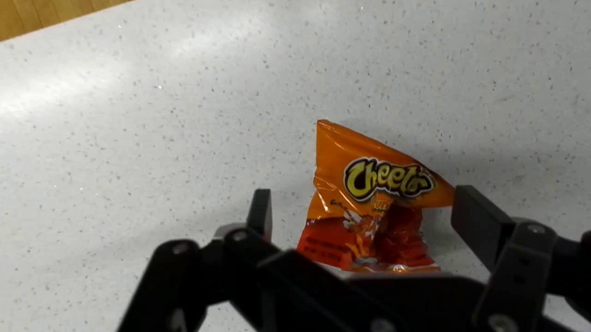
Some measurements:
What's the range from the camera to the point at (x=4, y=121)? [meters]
About 0.280 m.
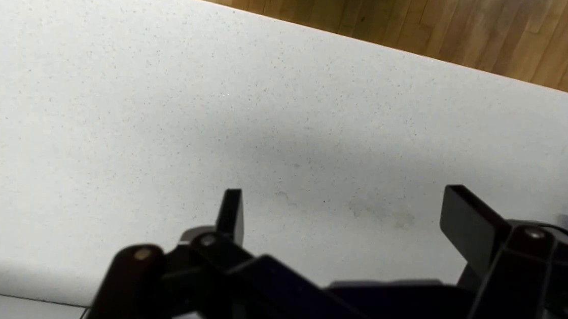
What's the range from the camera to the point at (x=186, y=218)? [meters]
About 0.689 m.
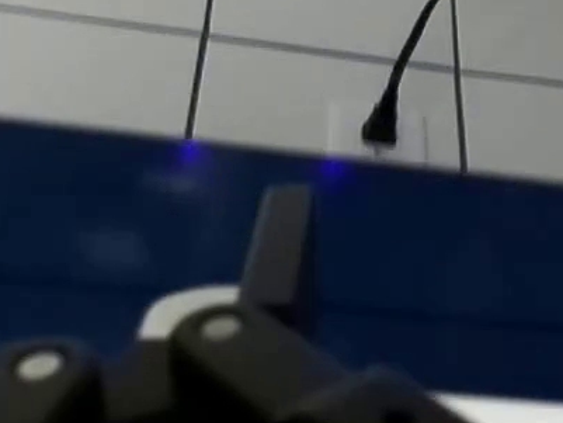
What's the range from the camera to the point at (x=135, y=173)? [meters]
About 0.292 m.
